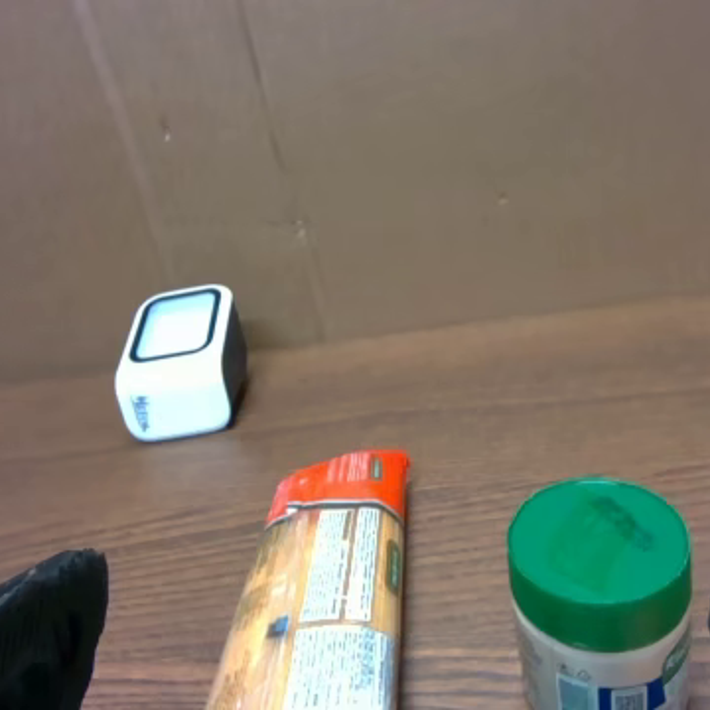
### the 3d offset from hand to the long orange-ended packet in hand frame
left: 41 mm, then down: 157 mm, then forward: 133 mm

